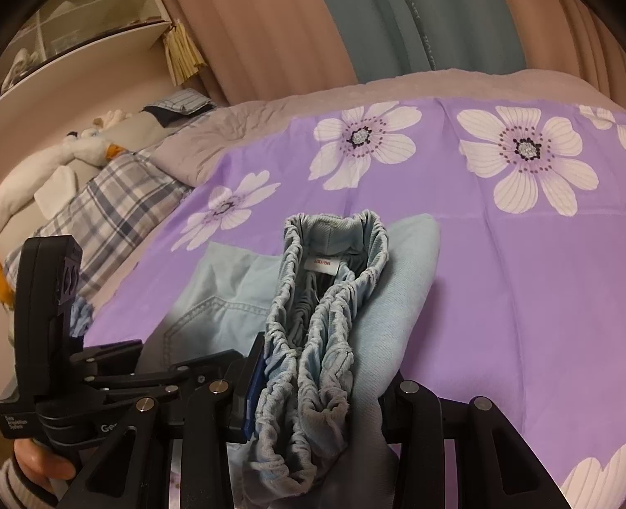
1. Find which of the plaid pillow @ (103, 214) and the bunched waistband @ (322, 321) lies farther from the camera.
the plaid pillow
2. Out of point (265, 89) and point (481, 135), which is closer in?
point (481, 135)
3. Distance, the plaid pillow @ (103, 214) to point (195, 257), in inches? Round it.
18 in
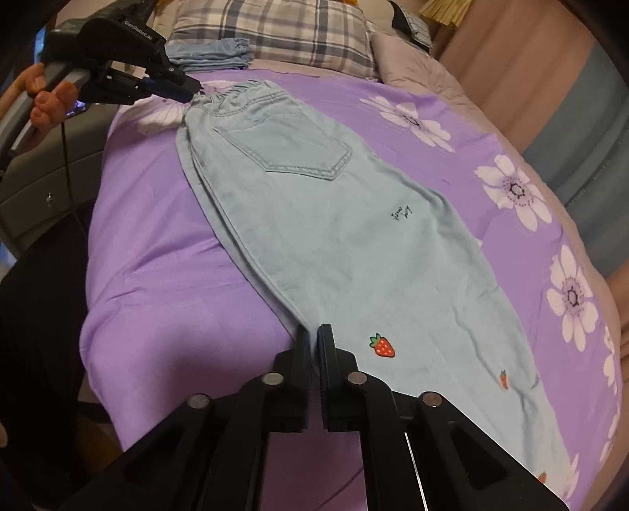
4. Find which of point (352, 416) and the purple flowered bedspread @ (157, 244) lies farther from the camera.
the purple flowered bedspread @ (157, 244)
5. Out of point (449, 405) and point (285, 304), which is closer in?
point (449, 405)
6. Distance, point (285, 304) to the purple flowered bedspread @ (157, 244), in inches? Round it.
3 in
